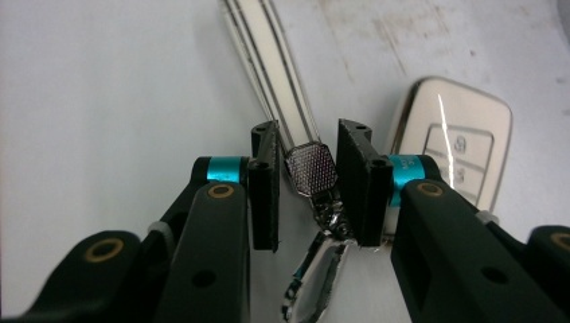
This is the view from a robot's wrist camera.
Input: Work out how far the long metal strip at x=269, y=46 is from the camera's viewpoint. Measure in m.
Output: 0.101 m
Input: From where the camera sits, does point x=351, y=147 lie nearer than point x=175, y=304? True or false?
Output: False
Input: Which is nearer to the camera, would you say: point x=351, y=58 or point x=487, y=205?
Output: Point x=487, y=205
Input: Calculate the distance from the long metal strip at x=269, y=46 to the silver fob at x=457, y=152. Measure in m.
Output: 0.074 m
